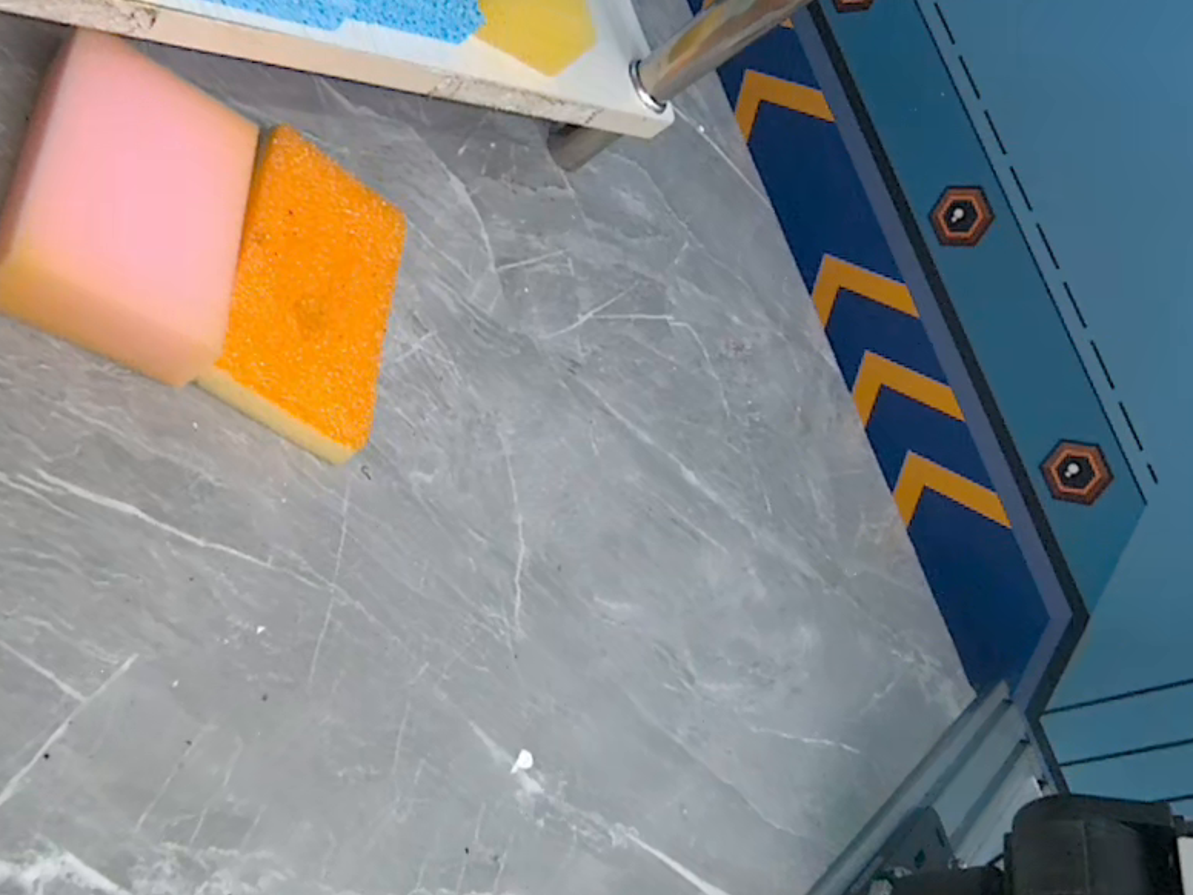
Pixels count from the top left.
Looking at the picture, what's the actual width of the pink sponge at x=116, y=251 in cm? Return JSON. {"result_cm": 7.3}
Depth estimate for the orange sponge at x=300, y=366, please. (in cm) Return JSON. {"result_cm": 37.9}
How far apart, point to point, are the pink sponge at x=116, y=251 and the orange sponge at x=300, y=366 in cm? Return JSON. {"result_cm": 7.8}
